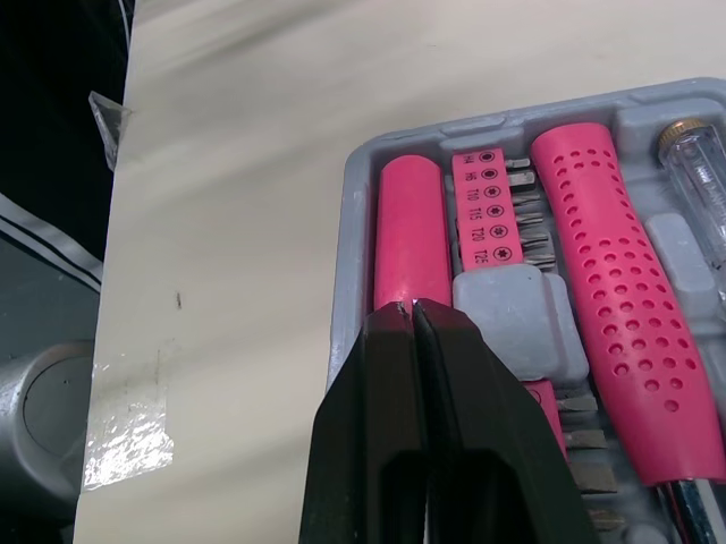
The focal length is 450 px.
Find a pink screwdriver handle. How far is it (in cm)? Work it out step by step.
Pixel: (618, 283)
Edge pixels: (579, 324), (672, 293)
Size in pixels = sqrt((672 - 579)^2 + (324 - 293)^2) = 98 px
Actual size ≈ 2.2 cm
Depth = focal length * actual size / size in pixels = 450 * 2.2 / 98 = 10.1 cm
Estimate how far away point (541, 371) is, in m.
0.100
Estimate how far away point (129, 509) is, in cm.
12.0
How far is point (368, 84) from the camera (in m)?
0.204
